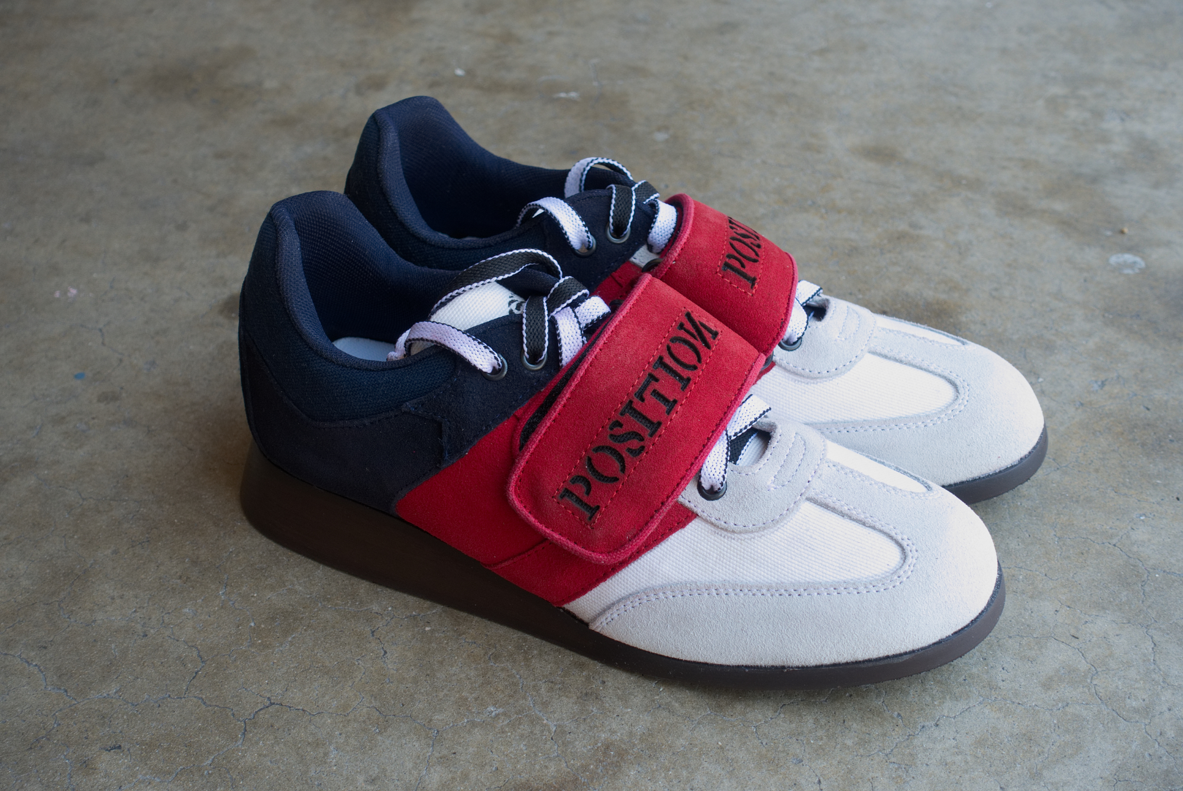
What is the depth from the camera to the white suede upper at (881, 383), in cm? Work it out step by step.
Opposite edges: (777, 346), (1039, 465)
Physical size parallel to the image plane ≈ 11.4 cm
Size in pixels = √((1039 - 777)² + (465 - 346)²) = 288 px
Focal length ≈ 1770 px
Depth = focal length · physical size / size in pixels = 1770 · 11.4 / 288 = 70.1 cm
